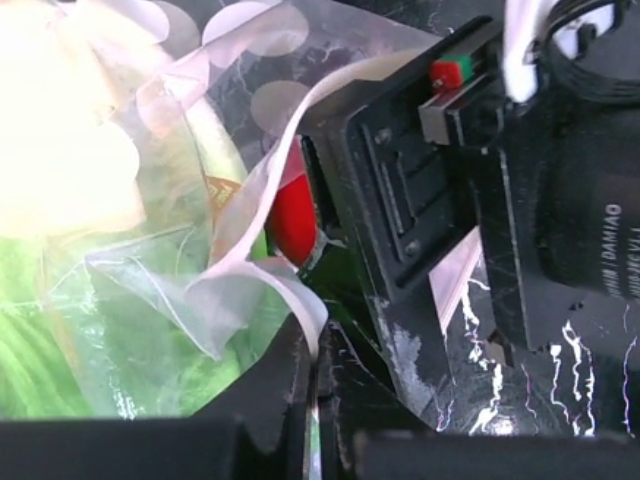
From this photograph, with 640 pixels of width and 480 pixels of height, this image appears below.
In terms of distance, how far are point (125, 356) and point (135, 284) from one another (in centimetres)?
2.2

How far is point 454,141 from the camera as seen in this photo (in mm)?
126

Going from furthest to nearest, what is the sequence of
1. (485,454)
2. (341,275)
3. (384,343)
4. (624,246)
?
(341,275) → (384,343) → (624,246) → (485,454)

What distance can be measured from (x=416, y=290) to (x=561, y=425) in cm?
24.5

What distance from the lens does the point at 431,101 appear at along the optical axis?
127 millimetres

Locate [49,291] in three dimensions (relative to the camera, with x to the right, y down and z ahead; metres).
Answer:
(-0.080, 0.015, 0.169)

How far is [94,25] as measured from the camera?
0.640 feet

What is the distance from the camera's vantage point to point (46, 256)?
173 millimetres

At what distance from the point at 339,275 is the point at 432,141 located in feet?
0.20

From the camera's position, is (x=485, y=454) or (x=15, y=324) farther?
(x=15, y=324)

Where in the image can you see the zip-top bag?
(251, 32)

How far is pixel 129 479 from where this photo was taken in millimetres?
31

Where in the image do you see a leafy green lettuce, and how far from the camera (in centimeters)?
(31, 193), 17.6 centimeters

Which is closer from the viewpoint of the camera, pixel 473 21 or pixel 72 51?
pixel 473 21

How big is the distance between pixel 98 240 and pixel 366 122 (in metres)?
0.10

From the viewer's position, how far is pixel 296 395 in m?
0.09

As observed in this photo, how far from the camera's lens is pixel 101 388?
0.17 metres

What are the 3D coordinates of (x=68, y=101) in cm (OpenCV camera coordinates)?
(-8.2, -4.5, 18.6)

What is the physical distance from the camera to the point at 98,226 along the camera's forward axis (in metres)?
0.18
